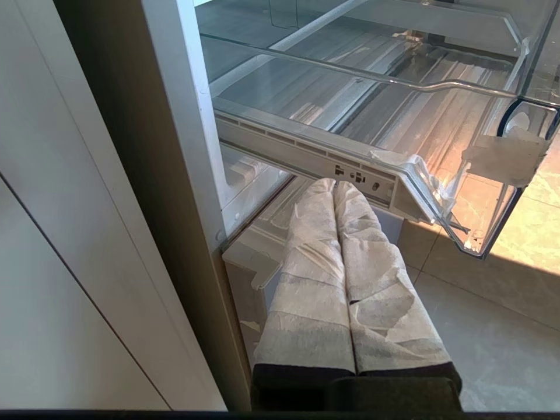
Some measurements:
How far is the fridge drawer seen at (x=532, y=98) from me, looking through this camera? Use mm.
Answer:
208 mm
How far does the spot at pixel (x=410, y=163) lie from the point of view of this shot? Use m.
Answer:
0.291 m
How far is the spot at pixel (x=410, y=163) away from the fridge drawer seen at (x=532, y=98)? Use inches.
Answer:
3.8 in
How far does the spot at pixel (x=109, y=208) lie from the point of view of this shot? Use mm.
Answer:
268 mm
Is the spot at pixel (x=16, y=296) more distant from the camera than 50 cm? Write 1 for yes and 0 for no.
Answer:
0
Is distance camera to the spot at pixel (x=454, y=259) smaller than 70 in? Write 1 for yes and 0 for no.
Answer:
1
